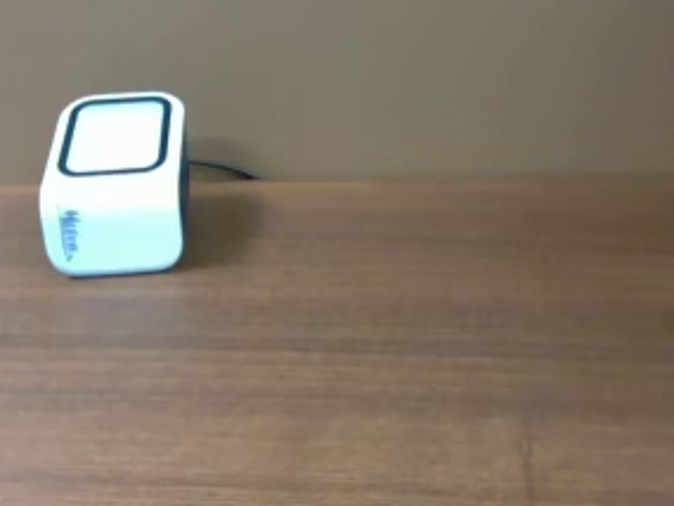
Input: Where along the depth axis is the scanner, counting from the camera? [millimetres] Roughly is fine.
Output: 497
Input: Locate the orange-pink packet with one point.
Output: Not in frame
Input: Estimate how far from the lens the spot at pixel (178, 102) is. [millimetres] Roughly is fine.
Output: 561
